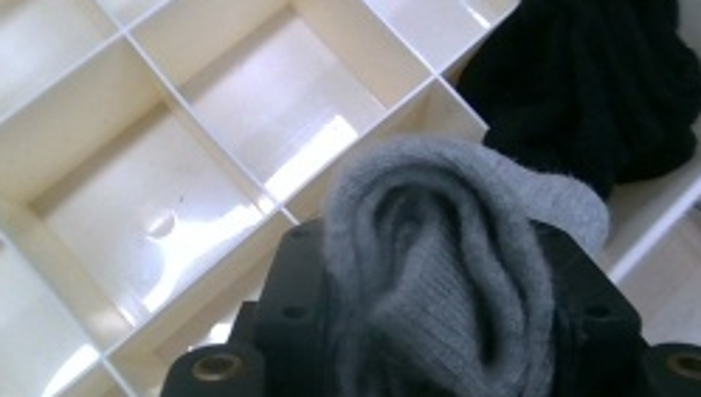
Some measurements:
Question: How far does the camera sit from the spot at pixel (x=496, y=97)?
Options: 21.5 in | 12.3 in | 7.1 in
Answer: 7.1 in

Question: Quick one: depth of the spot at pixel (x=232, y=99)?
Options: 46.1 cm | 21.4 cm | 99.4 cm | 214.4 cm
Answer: 21.4 cm

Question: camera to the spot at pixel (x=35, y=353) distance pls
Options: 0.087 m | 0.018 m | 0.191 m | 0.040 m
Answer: 0.191 m

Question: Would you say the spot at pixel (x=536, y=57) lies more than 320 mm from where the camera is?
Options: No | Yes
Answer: No

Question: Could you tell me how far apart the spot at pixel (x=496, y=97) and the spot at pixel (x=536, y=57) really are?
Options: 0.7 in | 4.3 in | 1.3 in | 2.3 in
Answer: 0.7 in

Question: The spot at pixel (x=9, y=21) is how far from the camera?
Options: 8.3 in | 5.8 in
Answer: 8.3 in

